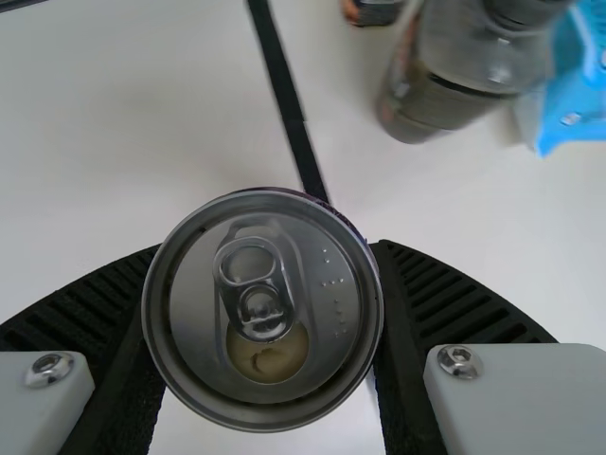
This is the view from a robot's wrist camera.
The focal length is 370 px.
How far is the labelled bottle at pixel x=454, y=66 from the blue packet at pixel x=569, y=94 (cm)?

13.5

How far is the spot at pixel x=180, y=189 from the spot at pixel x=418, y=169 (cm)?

19.4

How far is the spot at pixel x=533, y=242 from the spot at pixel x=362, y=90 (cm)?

18.9

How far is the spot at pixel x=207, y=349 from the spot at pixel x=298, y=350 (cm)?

2.1

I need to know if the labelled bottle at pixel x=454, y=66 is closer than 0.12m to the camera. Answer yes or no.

No.

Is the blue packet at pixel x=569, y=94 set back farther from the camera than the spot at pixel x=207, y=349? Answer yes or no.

Yes.

